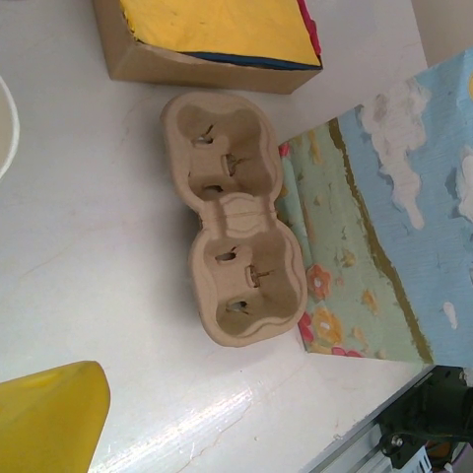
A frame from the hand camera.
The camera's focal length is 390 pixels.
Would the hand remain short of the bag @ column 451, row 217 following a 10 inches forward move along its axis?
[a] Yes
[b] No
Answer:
[b]
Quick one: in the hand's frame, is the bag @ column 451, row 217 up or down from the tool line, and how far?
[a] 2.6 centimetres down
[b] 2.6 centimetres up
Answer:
[a]
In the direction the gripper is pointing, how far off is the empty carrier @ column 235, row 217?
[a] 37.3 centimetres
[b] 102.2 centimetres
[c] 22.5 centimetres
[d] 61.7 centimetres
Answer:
[c]
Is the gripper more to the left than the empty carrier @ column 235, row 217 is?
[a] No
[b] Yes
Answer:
[a]
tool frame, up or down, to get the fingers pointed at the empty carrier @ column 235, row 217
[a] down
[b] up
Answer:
[a]
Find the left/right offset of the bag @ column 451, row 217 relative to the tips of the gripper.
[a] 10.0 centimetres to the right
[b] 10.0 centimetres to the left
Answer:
[a]
